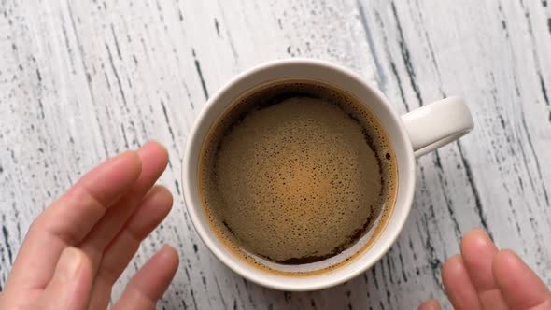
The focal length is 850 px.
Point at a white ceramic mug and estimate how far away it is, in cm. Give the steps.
Location: (395, 126)
Endpoints: (188, 204), (468, 115)
Size in pixels = √((468 − 188)² + (204 − 115)²) = 294 px
True size ≈ 11.4 cm
Depth = focal length × true size ÷ size in pixels = 850 × 11.4 ÷ 294 = 33.0 cm
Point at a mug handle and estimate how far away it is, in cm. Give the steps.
Location: (437, 124)
Endpoints: (409, 137), (468, 110)
Size in pixels = √((468 − 409)² + (137 − 110)²) = 65 px
True size ≈ 2.5 cm
Depth = focal length × true size ÷ size in pixels = 850 × 2.5 ÷ 65 = 32.7 cm
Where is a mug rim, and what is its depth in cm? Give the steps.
Location: (248, 267)
Endpoints: (183, 181), (413, 183)
Size in pixels = √((413 − 183)² + (183 − 181)²) = 230 px
True size ≈ 8.7 cm
Depth = focal length × true size ÷ size in pixels = 850 × 8.7 ÷ 230 = 32.2 cm
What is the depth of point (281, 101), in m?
0.35
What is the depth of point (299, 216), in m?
0.35
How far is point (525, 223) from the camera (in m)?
0.38
